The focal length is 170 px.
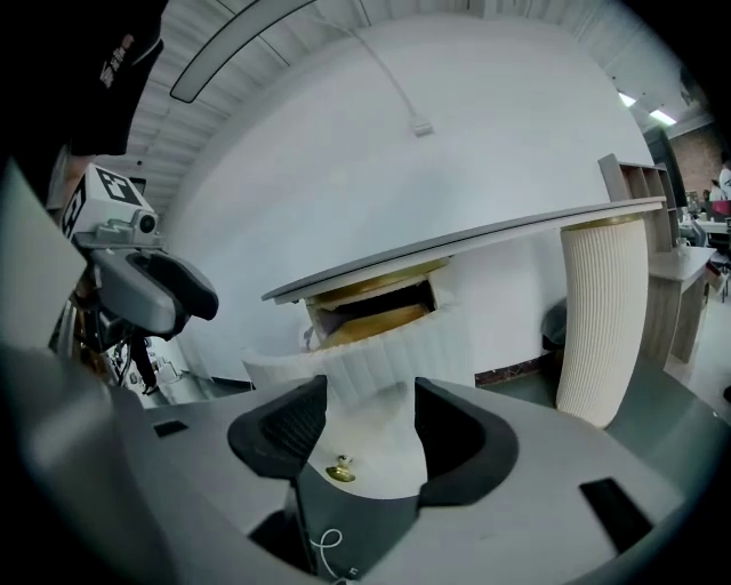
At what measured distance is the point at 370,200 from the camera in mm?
748

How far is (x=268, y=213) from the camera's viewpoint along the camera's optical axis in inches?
36.31

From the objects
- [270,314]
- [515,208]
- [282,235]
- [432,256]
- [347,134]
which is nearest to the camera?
[432,256]

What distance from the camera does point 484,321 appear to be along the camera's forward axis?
701 millimetres

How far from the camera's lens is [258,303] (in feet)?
3.542

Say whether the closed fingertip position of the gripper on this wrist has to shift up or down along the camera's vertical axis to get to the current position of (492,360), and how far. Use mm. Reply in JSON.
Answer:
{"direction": "down", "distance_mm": 292}

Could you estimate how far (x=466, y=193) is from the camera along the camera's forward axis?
627mm

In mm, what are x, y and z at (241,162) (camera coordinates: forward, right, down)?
(930, -927, -953)

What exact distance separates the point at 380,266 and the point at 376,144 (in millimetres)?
837

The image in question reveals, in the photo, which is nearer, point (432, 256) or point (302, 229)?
point (432, 256)

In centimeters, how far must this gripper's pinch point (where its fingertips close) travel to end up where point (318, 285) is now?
13.5

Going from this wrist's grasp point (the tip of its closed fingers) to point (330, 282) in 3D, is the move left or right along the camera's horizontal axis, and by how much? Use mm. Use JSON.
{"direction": "left", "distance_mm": 38}

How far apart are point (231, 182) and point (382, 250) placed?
130.0 centimetres

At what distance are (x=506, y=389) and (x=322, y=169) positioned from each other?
1467mm

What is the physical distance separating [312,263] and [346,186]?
0.430 metres

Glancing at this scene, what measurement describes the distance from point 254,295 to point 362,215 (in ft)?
2.986

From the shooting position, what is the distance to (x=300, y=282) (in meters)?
0.211

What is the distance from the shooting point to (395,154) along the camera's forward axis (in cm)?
67.3

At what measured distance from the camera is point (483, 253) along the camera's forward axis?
0.649m

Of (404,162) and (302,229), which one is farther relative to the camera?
(302,229)

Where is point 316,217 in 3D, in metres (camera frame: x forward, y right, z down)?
(0.839, -0.260, -0.384)

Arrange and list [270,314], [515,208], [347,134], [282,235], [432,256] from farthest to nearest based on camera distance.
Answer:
1. [270,314]
2. [282,235]
3. [347,134]
4. [515,208]
5. [432,256]

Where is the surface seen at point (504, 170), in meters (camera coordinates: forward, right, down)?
(0.552, 0.611, -0.538)

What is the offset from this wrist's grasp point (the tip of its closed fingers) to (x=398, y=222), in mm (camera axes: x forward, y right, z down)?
(627, 146, -363)

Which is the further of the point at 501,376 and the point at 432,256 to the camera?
the point at 501,376

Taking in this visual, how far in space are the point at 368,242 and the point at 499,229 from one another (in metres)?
0.643

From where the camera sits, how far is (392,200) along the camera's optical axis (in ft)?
2.367
